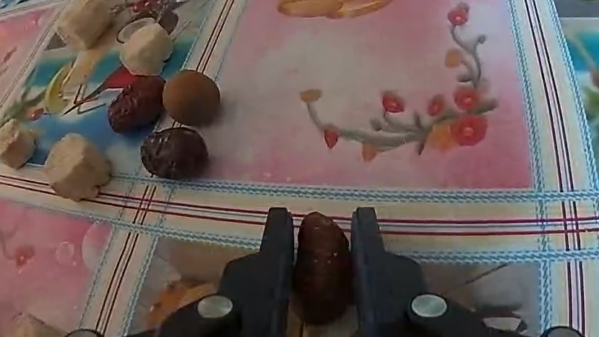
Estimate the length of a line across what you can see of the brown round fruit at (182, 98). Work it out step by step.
Real span ≈ 2.2 cm
Endpoints: (162, 98), (220, 98)
Apparent span = 220 − 162 = 58 px
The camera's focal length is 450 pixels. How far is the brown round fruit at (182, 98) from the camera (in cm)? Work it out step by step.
Distance from the camera = focal length × real span / apparent span = 450 × 2.2 / 58 = 17.1 cm
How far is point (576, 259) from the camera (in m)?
0.11
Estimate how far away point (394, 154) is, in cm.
14.5
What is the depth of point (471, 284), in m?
0.11
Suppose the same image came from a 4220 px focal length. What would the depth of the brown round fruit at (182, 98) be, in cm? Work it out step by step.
Distance from the camera = focal length × real span / apparent span = 4220 × 2.2 / 58 = 160.1 cm
